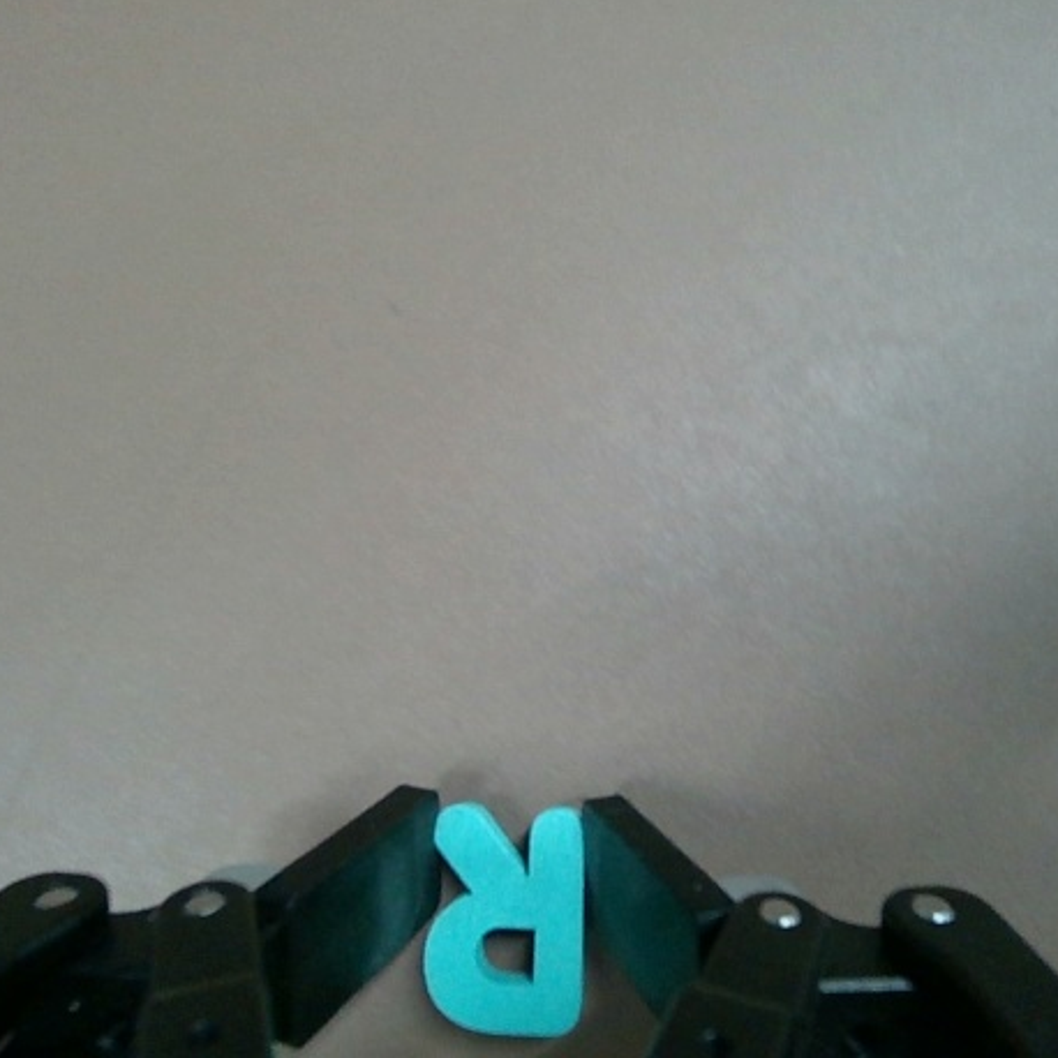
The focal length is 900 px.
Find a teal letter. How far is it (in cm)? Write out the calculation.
Position in the image: (493, 1001)
Edges: (436, 917), (582, 924)
Size in the image = √((582 − 436)² + (924 − 917)²) = 146 px
Actual size ≈ 2.3 cm
Distance from the camera = focal length × actual size / size in the image = 900 × 2.3 / 146 = 14.2 cm
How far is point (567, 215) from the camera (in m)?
0.193
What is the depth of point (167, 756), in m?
0.160
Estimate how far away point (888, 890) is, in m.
0.156
